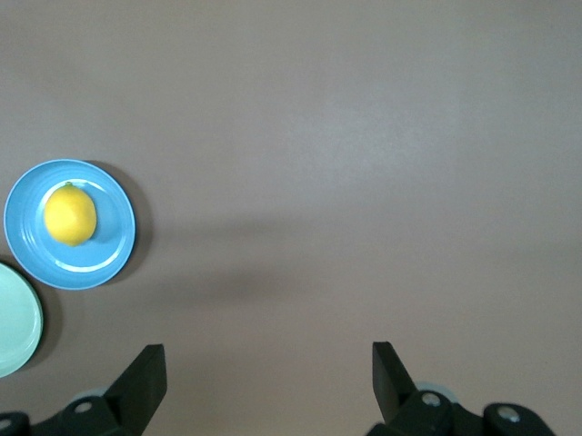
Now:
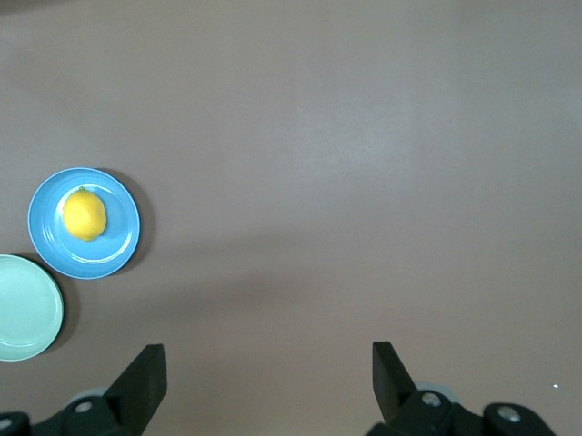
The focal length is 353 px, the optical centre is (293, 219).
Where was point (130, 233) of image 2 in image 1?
[124, 238]
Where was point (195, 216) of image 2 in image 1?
[201, 222]
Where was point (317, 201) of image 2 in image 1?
[343, 210]
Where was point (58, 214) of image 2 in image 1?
[40, 213]
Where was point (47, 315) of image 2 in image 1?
[24, 328]
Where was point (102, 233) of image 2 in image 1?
[91, 237]
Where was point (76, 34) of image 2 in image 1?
out of view
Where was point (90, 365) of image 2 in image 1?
[72, 386]
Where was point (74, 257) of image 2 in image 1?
[57, 263]
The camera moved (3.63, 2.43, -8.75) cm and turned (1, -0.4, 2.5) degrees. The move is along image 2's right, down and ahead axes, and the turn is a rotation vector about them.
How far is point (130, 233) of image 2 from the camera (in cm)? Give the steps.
In image 1: (124, 238)
Lens distortion: small
Without the rotation = (124, 238) rotated by (-1, 0.4, -2.5) degrees = (128, 251)
Parallax in y = 251 - 233 = 18 px
Pixels from centre = 251 - 219 = 32 px
Depth = (focal length * move down - pixels from centre * move ahead) / parallax = (353 * 2.43 - 32 * (-8.75)) / 18 = (857.79 - (-280)) / 18 = 1137.79 / 18 = 63.2 cm
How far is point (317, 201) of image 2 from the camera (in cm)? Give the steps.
In image 1: (343, 210)
Lens distortion: small
Without the rotation = (343, 210) rotated by (-1, 0.4, -2.5) degrees = (345, 214)
Parallax in x = 345 - 317 = 28 px
Pixels from centre = 345 - 293 = 52 px
Depth = (focal length * move right - pixels from centre * move ahead) / parallax = (353 * 3.63 - 52 * (-8.75)) / 28 = (1281.39 - (-455)) / 28 = 1736.39 / 28 = 62.0 cm
